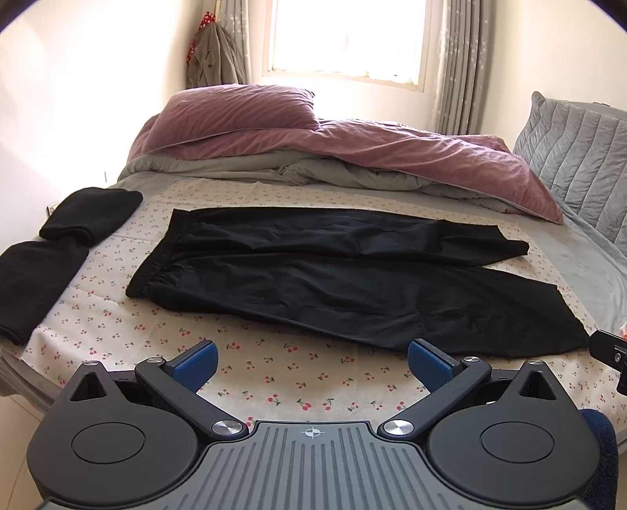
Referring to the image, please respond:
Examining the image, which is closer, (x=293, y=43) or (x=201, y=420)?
(x=201, y=420)

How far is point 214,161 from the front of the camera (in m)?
0.832

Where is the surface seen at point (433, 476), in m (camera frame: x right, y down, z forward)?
(0.023, 0.041, 0.043)

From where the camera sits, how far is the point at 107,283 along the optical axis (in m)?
0.413

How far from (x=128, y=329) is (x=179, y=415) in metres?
0.364

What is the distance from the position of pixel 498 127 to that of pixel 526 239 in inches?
61.46

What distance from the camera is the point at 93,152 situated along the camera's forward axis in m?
1.213

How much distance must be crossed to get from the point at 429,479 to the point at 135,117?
6.988 ft

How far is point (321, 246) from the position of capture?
0.513 meters

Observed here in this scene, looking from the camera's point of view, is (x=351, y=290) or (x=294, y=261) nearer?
(x=351, y=290)

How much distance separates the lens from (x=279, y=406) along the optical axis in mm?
286

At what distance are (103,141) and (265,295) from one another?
164.3cm

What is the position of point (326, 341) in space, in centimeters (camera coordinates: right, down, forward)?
(1.5, 9.4, 36.6)

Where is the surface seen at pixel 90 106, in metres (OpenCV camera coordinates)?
(-1.232, -0.890, 1.059)

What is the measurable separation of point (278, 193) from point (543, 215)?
3.030ft

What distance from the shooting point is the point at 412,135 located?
85.5 centimetres

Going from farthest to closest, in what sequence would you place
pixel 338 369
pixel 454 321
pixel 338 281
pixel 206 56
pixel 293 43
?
pixel 293 43 > pixel 206 56 > pixel 338 281 > pixel 454 321 > pixel 338 369

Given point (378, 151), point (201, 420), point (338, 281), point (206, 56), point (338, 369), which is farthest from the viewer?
point (206, 56)

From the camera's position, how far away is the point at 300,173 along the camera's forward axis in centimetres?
81.4

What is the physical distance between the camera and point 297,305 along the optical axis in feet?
1.322

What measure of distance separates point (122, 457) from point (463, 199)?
995 mm

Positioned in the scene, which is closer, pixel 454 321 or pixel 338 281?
pixel 454 321

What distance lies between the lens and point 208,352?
0.121 m
